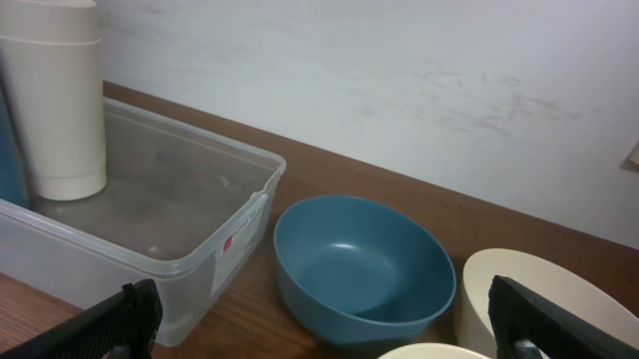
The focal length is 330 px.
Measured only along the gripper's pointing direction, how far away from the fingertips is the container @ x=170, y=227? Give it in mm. In the gripper's forward direction, the gap from the tips to the container @ x=170, y=227 measures 230 millimetres.
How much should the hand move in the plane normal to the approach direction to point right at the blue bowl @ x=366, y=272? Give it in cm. Aligning the claw with the blue bowl @ x=366, y=272 in gripper coordinates takes 5.4 centimetres to the right and 17.2 centimetres down.
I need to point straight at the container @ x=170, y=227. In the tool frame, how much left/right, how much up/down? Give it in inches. In gripper coordinates, pointing the fingers straight at the container @ x=170, y=227 calls for a shift of 6.5 inches to the left and 5.0 inches down.
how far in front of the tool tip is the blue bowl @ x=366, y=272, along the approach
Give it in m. Depth-wise, along the approach, the blue bowl @ x=366, y=272 lies in front of the fingers by 0.211 metres.
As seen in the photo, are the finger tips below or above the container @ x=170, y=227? In the photo, the finger tips are below the container @ x=170, y=227.
